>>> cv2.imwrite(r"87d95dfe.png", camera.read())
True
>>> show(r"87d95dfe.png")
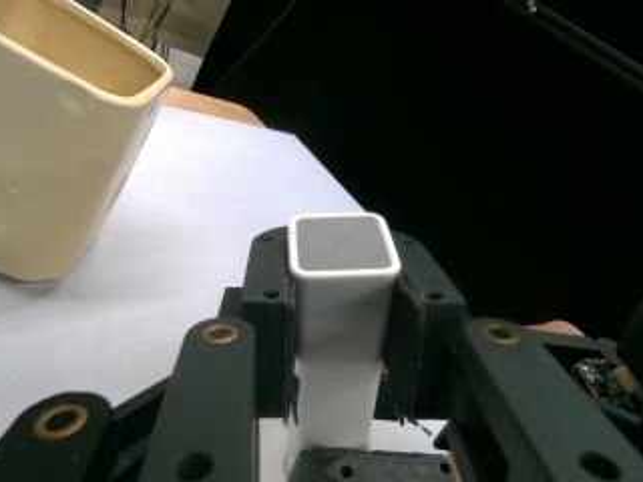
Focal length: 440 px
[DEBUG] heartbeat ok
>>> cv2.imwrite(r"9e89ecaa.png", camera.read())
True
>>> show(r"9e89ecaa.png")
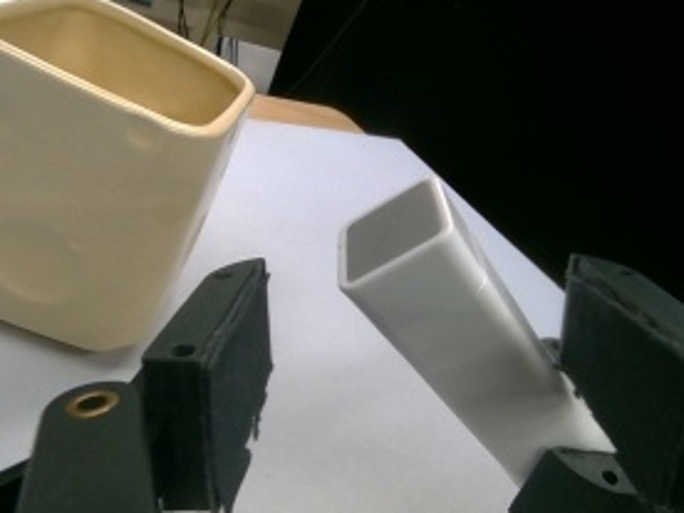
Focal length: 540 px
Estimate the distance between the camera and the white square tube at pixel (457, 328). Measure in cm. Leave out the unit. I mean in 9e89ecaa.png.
8.9
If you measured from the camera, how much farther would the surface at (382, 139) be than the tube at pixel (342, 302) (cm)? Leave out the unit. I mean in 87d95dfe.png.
125.6
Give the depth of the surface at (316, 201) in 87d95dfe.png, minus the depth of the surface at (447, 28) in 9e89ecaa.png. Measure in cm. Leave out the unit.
-91.5
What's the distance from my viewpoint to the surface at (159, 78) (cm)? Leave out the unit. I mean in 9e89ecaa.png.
23.1
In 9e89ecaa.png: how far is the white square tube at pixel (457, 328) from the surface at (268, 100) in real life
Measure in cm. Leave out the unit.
54.0
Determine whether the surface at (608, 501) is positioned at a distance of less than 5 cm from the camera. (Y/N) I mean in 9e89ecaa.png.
N
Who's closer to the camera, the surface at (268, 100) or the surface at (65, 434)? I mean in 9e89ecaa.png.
surface at (65, 434)
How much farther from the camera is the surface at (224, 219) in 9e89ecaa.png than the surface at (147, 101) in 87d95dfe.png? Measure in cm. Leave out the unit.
17.0
